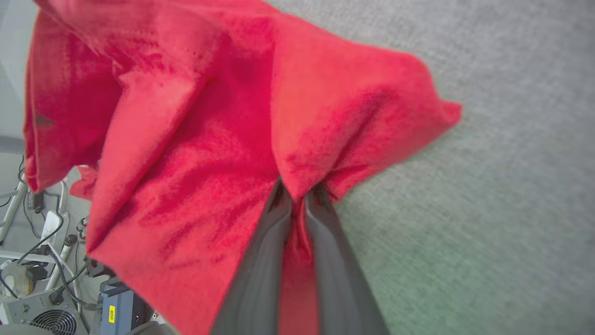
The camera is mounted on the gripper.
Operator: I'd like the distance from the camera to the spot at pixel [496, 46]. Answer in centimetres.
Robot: roughly 9.7 cm
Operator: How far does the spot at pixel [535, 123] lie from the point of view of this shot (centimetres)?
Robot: roughly 8.9 cm
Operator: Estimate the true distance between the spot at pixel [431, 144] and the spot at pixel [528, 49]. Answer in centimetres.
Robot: roughly 5.9 cm
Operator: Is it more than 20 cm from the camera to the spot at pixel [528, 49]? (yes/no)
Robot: no
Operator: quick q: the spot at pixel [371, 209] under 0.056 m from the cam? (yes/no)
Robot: no
